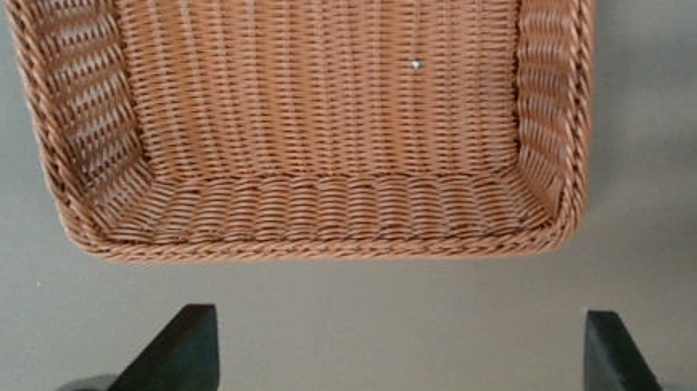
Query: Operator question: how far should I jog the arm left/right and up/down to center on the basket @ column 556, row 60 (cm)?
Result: right: 8.3 cm, then up: 7.2 cm
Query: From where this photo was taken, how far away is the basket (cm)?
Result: 39.5 cm
